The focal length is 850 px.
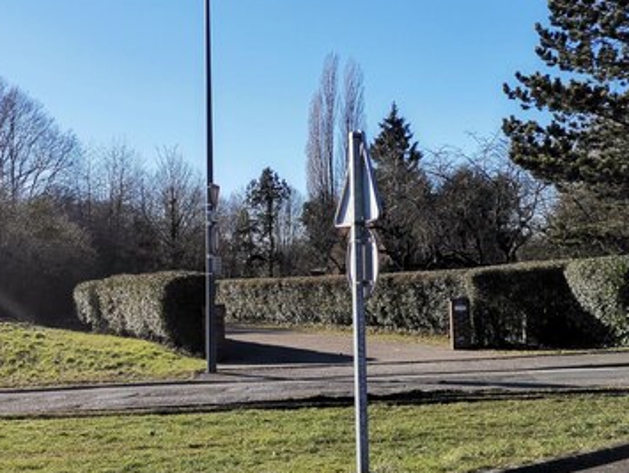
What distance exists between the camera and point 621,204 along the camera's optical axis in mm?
25138

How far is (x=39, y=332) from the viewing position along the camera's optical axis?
2385cm

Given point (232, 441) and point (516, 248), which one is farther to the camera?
point (516, 248)

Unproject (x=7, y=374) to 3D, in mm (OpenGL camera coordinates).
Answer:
(-6425, -2885, -18065)

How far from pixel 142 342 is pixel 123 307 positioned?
4998 mm

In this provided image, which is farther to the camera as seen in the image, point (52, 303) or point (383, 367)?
point (52, 303)

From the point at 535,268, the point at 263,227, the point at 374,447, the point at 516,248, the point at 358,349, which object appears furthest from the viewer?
the point at 263,227

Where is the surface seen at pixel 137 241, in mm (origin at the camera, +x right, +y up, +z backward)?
(-11382, -323, -54848)

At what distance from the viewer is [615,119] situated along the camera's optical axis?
2382cm

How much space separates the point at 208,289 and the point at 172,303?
4042mm

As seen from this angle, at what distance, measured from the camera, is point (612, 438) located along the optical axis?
28.6ft

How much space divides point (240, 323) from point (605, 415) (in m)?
32.0

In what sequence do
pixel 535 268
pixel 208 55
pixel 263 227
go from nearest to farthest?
pixel 208 55
pixel 535 268
pixel 263 227

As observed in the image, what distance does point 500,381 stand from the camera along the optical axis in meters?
15.0

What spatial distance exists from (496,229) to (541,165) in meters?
13.4

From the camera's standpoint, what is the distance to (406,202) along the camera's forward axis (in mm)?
38078

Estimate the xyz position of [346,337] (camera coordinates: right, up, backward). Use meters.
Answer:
(1.12, -3.52, -30.24)

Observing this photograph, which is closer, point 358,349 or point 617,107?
point 358,349

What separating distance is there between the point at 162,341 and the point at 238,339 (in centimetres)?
610

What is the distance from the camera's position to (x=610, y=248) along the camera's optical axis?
2796 cm

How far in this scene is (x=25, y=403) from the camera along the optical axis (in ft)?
46.1

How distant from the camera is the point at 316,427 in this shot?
1031 cm

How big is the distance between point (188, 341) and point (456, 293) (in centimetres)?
901
